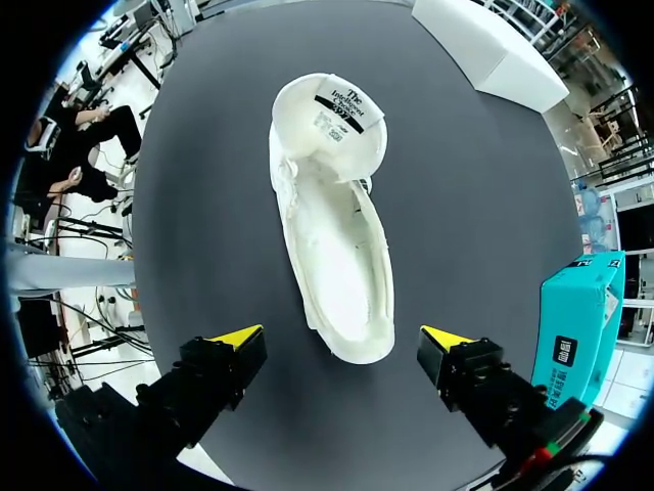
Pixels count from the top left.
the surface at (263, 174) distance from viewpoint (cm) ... 24.8
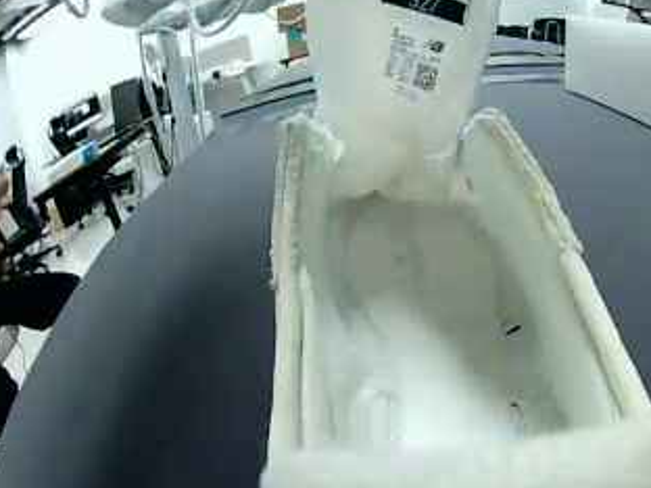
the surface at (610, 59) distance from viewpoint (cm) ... 50.0
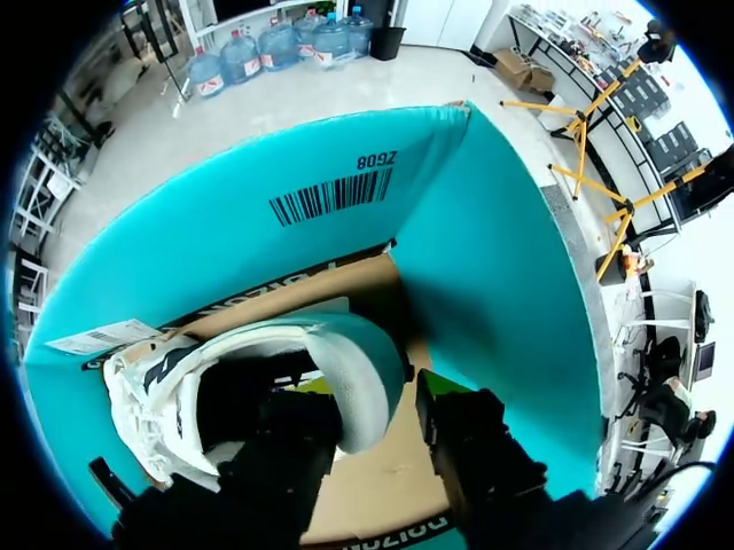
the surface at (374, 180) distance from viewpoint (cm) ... 7.8
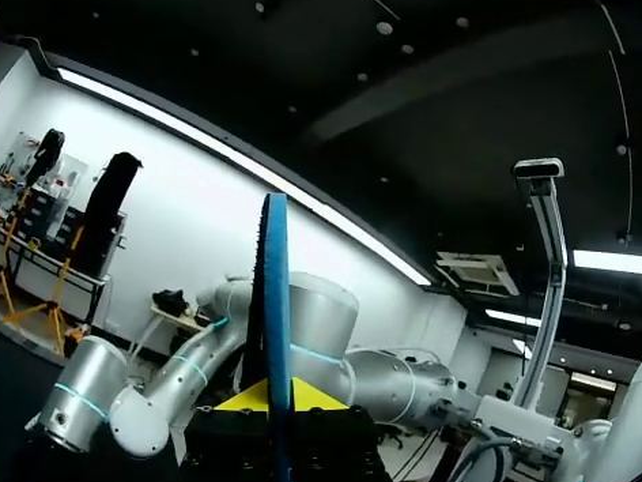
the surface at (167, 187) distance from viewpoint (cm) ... 281.8
